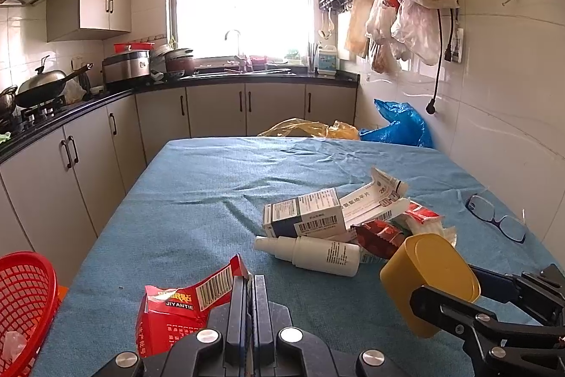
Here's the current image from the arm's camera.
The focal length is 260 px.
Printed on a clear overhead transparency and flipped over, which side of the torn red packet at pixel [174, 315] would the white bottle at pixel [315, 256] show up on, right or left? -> Left
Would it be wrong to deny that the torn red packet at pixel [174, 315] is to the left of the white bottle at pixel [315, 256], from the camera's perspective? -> Yes
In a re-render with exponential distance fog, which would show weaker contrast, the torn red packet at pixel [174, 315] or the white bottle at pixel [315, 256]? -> The white bottle
